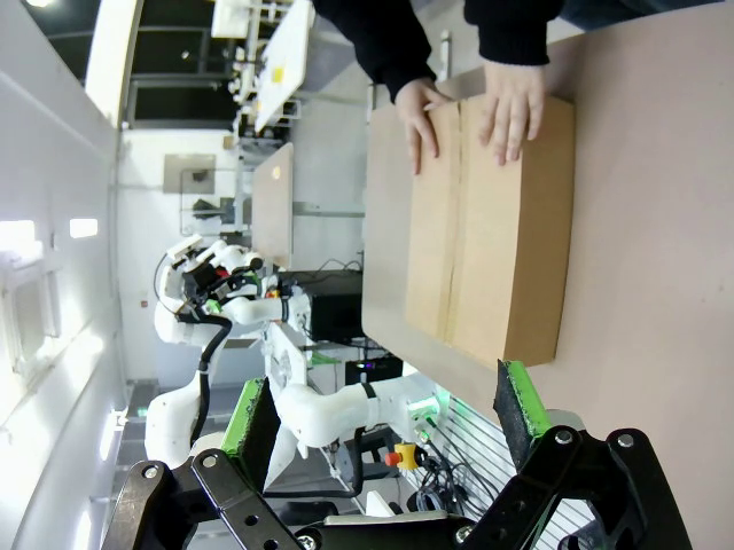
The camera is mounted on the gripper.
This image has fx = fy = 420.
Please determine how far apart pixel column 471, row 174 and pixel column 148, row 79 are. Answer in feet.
~18.1 ft
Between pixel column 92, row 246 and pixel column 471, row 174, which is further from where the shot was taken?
Pixel column 92, row 246
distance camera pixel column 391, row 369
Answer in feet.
~7.4 ft
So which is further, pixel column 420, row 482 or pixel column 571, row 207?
Pixel column 420, row 482
